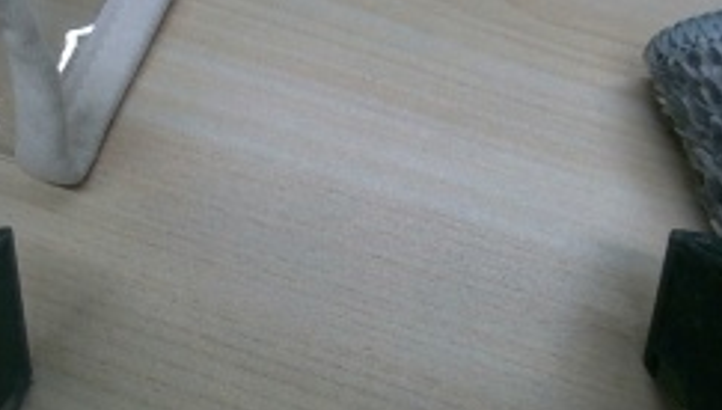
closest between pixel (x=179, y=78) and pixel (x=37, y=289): Pixel (x=37, y=289).
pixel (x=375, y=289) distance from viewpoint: 4.1 inches.
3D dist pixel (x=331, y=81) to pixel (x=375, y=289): 1.6 inches.
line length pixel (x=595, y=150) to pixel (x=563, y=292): 1.1 inches.
